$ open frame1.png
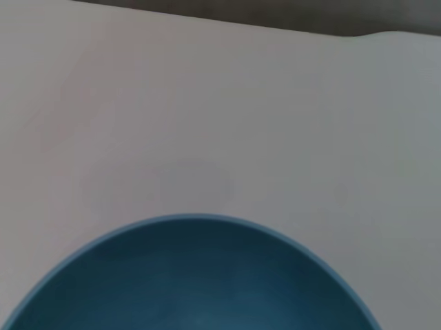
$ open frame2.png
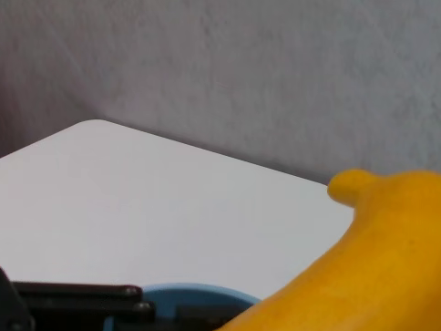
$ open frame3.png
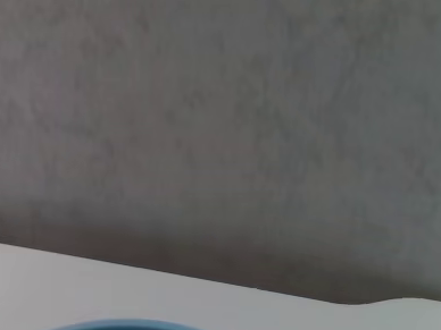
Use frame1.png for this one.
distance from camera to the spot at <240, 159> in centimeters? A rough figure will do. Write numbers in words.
Thirty-one centimetres.
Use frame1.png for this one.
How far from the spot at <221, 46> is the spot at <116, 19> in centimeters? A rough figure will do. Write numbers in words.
Thirteen centimetres.
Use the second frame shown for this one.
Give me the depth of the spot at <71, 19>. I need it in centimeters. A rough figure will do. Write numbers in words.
Eighty centimetres.
